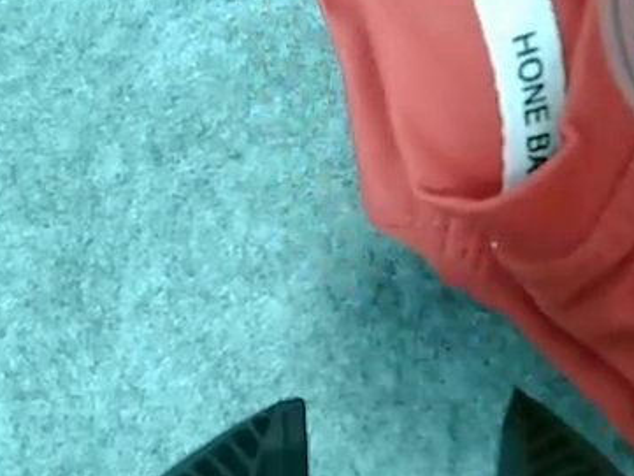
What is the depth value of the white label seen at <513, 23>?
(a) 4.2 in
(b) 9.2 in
a
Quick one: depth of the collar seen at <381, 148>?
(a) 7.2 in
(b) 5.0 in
b
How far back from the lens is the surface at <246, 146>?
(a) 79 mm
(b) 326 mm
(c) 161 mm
c
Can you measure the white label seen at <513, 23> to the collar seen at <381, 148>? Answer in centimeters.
2.9 cm
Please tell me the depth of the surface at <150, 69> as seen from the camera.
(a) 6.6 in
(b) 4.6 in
a
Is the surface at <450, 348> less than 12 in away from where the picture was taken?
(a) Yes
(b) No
a
